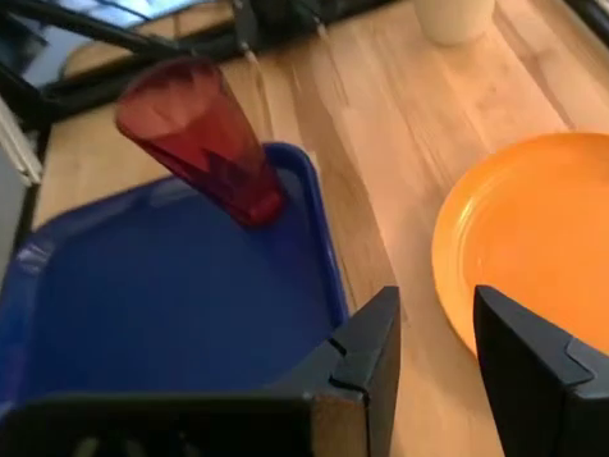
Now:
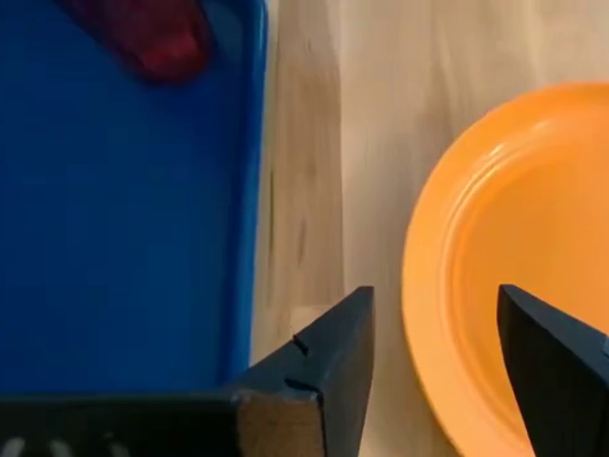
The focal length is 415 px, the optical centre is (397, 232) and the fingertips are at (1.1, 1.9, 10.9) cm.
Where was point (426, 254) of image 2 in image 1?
[448, 274]
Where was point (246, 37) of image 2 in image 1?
[305, 185]
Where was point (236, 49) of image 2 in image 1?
[298, 193]
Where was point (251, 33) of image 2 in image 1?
[307, 182]
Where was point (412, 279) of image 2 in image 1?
[443, 290]
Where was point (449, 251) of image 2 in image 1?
[463, 270]
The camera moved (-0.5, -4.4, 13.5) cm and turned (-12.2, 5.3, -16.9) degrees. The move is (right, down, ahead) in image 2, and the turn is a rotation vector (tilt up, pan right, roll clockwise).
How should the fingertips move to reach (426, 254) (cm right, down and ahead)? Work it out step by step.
Match in image 1: (448, 274)
Lens distortion: small
Corrected for the turn = (448, 274) rotated by (12.2, -5.3, 16.9) degrees = (408, 194)
Disparity in y = 194 - 254 = -60 px
Pixels from centre = 194 - 232 = -38 px
Depth = (focal length * move down - pixels from centre * move ahead) / disparity = (415 * (-4.4) - (-38) * 13.5) / (-60) = (-1826 - (-513)) / (-60) = -1313 / (-60) = 21.9 cm
Right of the camera = (x - centre x) * depth / focal length = (426 - 397) * 21.9 / 415 = 1.5 cm
Down from the camera = (y - centre y) * depth / focal length = (254 - 232) * 21.9 / 415 = 1.2 cm
Offset = (right, down, depth) - fingertips = (1.5, 1.2, 21.9) - (1.1, 1.9, 10.9) = (0.4, -0.7, 11.0) cm
Between the fingers? no
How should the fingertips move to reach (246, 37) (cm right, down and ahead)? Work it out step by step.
Match in image 1: (305, 185)
Lens distortion: small
Corrected for the turn = (305, 185) rotated by (12.2, -5.3, 16.9) degrees = (291, 57)
Disparity in x = 291 - 246 = 45 px
Pixels from centre = 291 - 397 = -106 px
Depth = (focal length * move right - pixels from centre * move ahead) / disparity = (415 * (-0.5) - (-106) * 13.5) / 45 = (-207.5 - (-1431)) / 45 = 1223.5 / 45 = 27.2 cm
Right of the camera: about -10.0 cm
Down from the camera: about -12.8 cm
Offset = (right, down, depth) - fingertips = (-10.0, -12.8, 27.2) - (1.1, 1.9, 10.9) = (-11.1, -14.7, 16.3) cm
Between the fingers? no
